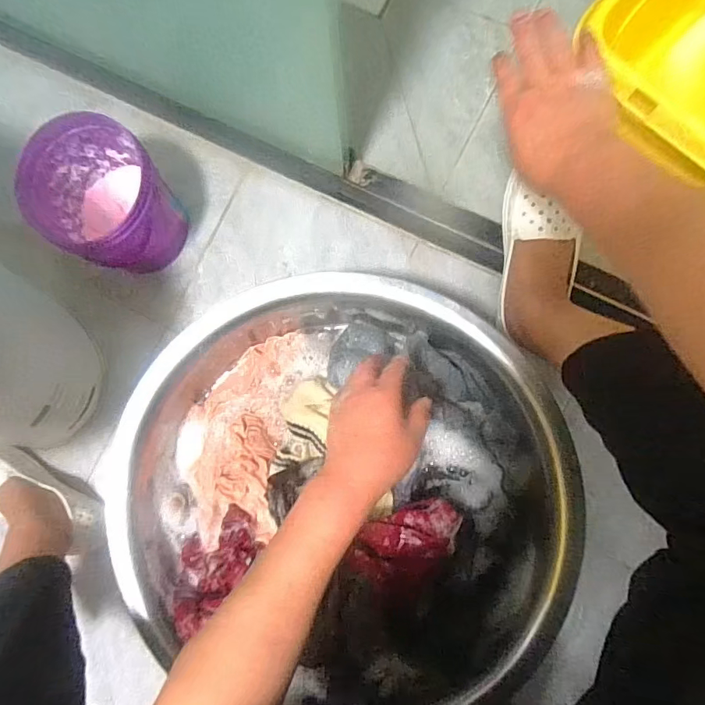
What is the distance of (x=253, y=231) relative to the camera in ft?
2.458

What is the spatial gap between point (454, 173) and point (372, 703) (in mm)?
739

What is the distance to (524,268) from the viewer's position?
0.580m

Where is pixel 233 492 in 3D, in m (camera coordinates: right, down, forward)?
(-0.163, 0.191, 0.597)

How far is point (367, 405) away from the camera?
407mm

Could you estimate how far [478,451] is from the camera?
1.916 ft

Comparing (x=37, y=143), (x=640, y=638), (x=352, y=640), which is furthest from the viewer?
(x=37, y=143)

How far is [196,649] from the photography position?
31.1 centimetres

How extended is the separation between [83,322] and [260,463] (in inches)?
15.41

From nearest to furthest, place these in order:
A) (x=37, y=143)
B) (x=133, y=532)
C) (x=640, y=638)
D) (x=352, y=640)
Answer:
(x=640, y=638)
(x=352, y=640)
(x=133, y=532)
(x=37, y=143)

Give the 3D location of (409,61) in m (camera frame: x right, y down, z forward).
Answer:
(0.088, -0.464, 0.776)

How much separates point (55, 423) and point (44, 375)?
0.092 metres

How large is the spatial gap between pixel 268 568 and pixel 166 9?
0.860 m

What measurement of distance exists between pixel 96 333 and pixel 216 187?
311 millimetres

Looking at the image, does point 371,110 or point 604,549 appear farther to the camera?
point 371,110

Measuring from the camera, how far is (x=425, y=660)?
52.8cm

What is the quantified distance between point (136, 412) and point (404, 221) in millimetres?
478

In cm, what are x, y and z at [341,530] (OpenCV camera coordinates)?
(-1.0, 14.0, 34.6)

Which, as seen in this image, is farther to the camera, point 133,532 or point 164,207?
point 164,207

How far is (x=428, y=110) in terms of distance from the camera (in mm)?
762

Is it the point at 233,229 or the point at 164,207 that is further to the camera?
the point at 233,229

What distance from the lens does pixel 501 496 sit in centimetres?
57.2

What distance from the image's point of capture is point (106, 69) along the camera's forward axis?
806 millimetres
